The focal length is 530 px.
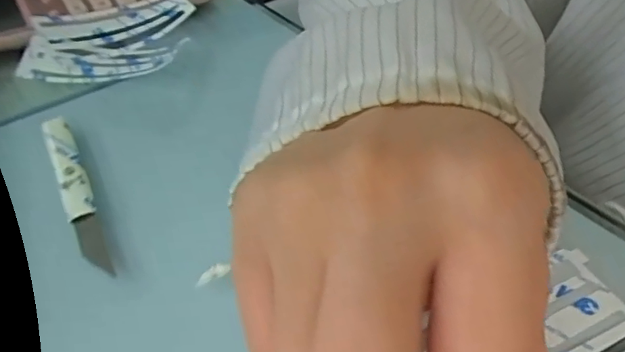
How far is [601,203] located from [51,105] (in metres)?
0.288

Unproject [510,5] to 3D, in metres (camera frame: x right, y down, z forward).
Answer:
(0.080, -0.069, 0.213)

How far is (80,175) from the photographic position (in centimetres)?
23.2

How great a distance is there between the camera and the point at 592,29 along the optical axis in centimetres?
24.3

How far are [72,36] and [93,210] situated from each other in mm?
152

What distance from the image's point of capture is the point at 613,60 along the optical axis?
0.242 meters

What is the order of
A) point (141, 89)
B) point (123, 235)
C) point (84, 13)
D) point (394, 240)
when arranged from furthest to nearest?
point (84, 13) → point (141, 89) → point (123, 235) → point (394, 240)

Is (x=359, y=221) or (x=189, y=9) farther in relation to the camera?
(x=189, y=9)

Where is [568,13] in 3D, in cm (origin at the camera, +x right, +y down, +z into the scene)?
(12.1, -7.7, 24.8)

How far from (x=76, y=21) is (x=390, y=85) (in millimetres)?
256

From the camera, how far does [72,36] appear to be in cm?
32.1

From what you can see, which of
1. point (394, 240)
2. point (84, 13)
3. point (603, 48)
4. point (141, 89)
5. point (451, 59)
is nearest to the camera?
point (394, 240)

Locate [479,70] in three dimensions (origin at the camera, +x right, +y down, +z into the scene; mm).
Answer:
(45, -29, 143)

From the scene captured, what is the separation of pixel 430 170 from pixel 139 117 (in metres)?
0.211

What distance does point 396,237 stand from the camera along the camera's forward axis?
0.100m

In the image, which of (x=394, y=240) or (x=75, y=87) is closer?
(x=394, y=240)

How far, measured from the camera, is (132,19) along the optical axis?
0.339 m

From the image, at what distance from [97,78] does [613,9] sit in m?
0.266

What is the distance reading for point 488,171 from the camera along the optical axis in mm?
101

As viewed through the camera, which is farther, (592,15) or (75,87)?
(75,87)

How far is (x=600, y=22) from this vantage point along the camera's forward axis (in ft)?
0.785

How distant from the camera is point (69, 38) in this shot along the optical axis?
12.54 inches

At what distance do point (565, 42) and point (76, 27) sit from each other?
0.276 meters
